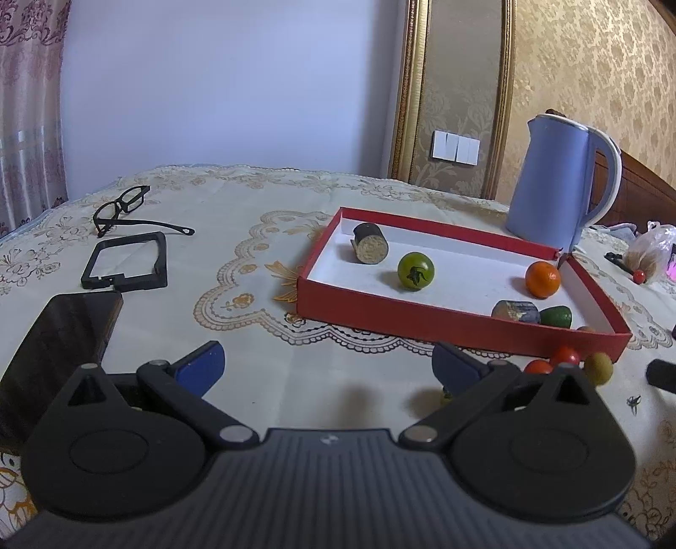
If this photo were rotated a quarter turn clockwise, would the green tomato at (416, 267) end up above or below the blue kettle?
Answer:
above
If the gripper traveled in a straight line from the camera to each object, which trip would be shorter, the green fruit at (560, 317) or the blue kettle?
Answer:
the green fruit
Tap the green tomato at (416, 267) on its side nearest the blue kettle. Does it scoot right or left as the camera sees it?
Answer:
left
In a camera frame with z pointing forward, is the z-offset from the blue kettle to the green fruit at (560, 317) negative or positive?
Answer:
negative
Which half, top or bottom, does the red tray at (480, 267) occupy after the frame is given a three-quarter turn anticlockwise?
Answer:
bottom
